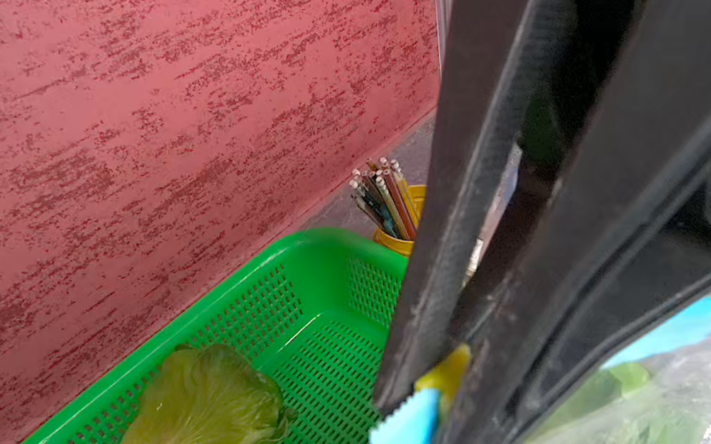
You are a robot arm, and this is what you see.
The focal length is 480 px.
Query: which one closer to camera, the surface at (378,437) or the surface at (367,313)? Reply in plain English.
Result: The surface at (378,437) is nearer the lens.
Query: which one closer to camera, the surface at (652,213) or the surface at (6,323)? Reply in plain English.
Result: The surface at (652,213) is nearer the lens.
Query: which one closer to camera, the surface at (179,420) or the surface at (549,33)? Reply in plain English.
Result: The surface at (549,33) is nearer the lens.
